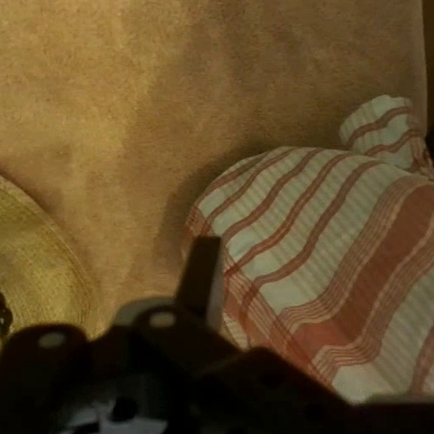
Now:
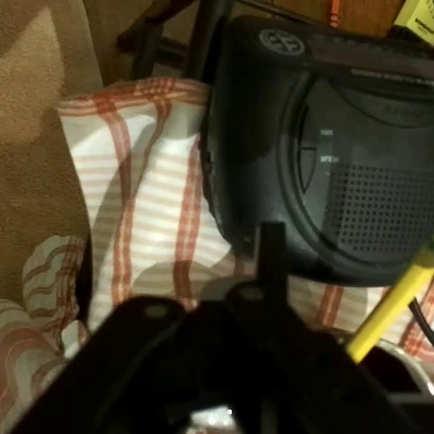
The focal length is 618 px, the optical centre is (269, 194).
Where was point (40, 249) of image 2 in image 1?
[368, 106]
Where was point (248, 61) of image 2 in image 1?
out of view
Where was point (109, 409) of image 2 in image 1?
on the gripper
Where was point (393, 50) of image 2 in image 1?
out of view
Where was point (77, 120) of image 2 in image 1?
out of view
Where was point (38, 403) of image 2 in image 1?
on the gripper
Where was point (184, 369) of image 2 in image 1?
on the gripper
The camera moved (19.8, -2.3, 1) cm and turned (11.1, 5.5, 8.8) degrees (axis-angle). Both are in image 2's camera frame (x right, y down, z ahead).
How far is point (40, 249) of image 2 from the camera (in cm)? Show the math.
Same point in image 1: (368, 106)
Lens distortion: small
Corrected for the turn = (368, 106) rotated by (-11.1, -5.5, -8.8) degrees = (302, 217)
Shift in x = 302 − 40 = 262 px
Pixels from centre = 302 − 269 = 33 px
Depth = (focal length × move right − pixels from centre × move ahead) / shift = (618 × 19.8 − 33 × 1) / 262 = (12236.4 − 33) / 262 = 12203.4 / 262 = 46.6 cm
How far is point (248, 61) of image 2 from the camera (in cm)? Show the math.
Same point in image 1: out of view, so can't triangulate
Estimated depth ≈ 23.4 cm
